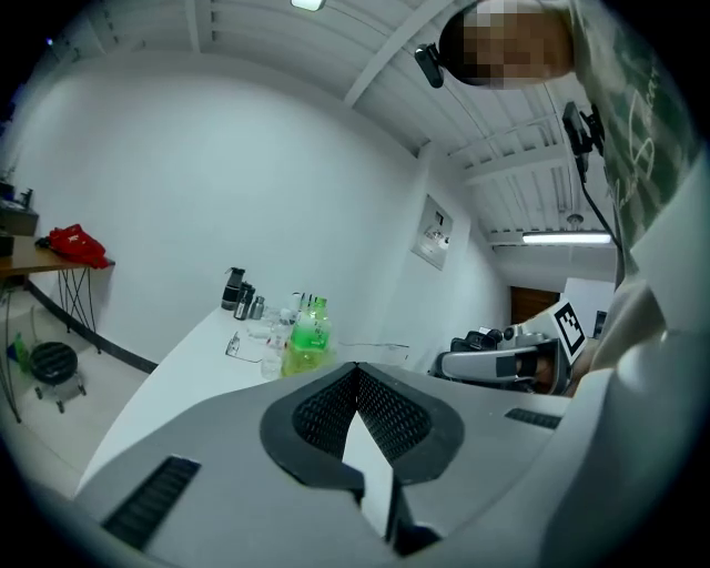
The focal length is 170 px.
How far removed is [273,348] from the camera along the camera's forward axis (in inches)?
17.95

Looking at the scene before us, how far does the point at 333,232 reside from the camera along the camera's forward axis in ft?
4.073

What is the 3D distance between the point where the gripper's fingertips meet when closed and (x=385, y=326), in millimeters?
1276

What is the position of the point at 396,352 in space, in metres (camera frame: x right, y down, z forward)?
(0.377, 0.620, 1.411)

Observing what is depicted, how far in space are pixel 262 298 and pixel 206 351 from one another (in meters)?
0.508

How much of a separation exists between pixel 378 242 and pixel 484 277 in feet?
8.099

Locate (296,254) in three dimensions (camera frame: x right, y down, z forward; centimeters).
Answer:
(-40.9, -20.2, 114.7)

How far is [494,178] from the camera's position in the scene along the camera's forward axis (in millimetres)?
1363

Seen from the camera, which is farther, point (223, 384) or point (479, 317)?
point (479, 317)

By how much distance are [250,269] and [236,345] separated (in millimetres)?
624

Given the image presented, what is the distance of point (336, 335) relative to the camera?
4.344 feet

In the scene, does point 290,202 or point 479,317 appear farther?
point 479,317

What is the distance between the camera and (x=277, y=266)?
1.099 m

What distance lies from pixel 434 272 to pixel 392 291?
1.718ft

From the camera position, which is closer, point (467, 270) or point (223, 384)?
point (223, 384)

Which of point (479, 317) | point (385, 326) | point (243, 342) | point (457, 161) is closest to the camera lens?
point (243, 342)

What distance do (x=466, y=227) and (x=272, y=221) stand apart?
2027 mm

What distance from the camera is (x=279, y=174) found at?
101.3 cm

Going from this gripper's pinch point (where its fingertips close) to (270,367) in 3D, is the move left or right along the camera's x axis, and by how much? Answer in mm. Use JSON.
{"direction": "left", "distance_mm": 268}

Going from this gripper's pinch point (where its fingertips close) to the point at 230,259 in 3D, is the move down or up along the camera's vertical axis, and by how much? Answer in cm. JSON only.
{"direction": "up", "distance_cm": 21.1}

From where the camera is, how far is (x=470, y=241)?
2.266 metres

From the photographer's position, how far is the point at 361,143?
4.099ft

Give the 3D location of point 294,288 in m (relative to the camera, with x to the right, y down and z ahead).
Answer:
(-0.429, 0.044, 1.163)

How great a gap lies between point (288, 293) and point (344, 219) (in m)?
0.705

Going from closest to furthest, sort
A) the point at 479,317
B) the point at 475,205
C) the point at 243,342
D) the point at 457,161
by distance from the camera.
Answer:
the point at 243,342
the point at 457,161
the point at 475,205
the point at 479,317

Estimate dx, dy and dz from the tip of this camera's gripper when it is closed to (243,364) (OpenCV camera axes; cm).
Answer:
(-37.9, 22.1, 36.0)

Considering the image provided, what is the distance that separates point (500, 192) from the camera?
164.1 cm
